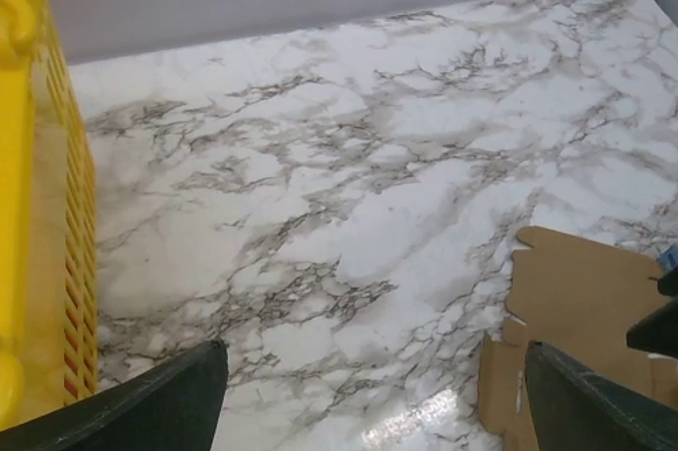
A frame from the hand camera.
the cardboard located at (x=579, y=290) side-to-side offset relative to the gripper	0.18 meters right
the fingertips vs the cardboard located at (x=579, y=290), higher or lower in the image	lower
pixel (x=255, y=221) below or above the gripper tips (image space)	above
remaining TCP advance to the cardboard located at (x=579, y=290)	0.25 meters
